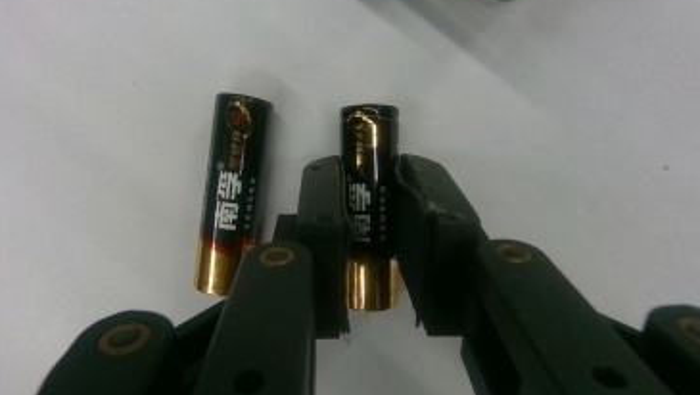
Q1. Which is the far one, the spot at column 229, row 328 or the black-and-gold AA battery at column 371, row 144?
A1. The black-and-gold AA battery at column 371, row 144.

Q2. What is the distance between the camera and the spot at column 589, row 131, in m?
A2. 0.105 m.

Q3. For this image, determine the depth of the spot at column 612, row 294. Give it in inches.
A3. 4.3 in.

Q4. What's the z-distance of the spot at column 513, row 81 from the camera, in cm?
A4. 10.5 cm.

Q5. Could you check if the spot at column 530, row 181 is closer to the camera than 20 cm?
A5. Yes.

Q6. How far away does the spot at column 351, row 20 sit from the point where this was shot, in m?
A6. 0.105 m.

